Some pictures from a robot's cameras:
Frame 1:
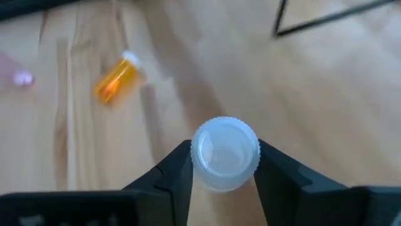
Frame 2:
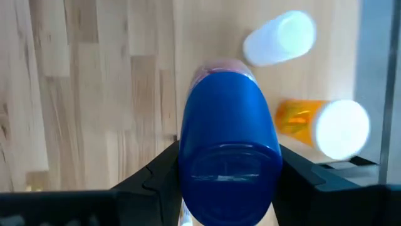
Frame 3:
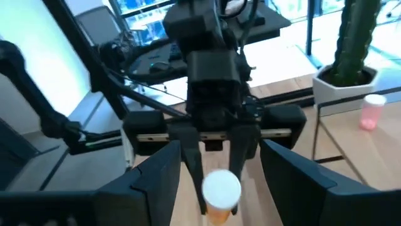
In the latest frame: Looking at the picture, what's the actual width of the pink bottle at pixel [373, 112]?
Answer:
Approximately 3.1 centimetres.
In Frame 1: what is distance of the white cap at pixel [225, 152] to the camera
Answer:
Approximately 9.1 centimetres.
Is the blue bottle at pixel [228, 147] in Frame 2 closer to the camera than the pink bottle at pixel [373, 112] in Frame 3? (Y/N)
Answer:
Y.
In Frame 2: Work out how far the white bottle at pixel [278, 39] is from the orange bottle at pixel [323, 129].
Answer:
Approximately 7.2 centimetres.
